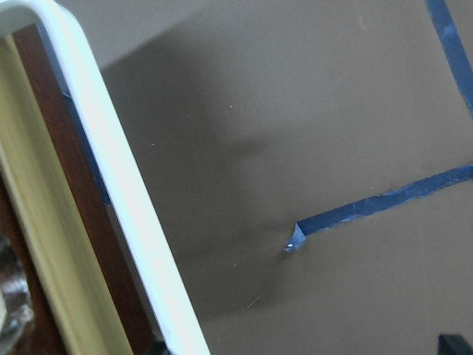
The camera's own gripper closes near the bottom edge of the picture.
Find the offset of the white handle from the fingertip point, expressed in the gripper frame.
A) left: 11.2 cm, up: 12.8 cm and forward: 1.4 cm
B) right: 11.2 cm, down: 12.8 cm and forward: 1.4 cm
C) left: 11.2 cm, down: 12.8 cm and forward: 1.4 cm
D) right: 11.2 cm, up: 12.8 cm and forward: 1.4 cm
A)
